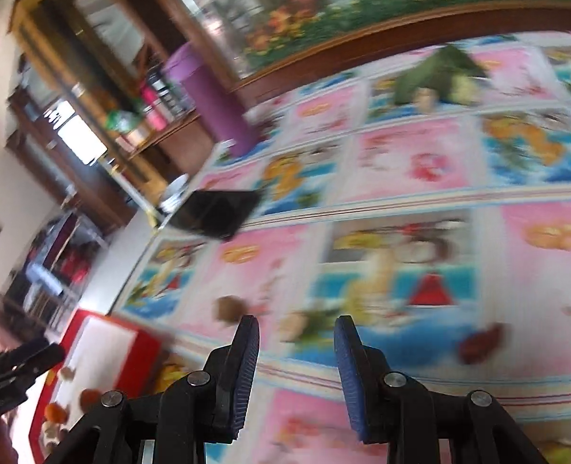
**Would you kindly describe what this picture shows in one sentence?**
Black gripper fingers reach over a table with a colourful patchwork-patterned covering, on which there are small brownish objects, a dark flat rectangular item and a red container with a white interior.

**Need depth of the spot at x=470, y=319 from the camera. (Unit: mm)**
141 millimeters

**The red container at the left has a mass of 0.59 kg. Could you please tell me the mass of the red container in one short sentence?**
The red container has a mass of 0.59 kg.

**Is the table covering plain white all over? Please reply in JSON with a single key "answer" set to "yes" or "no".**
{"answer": "no"}

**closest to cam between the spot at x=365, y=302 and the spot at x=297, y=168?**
the spot at x=365, y=302

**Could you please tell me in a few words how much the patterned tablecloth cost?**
Can't tell from the photo.

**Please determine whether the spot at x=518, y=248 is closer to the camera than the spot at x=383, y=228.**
yes

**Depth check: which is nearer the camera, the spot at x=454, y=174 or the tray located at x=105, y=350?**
the spot at x=454, y=174

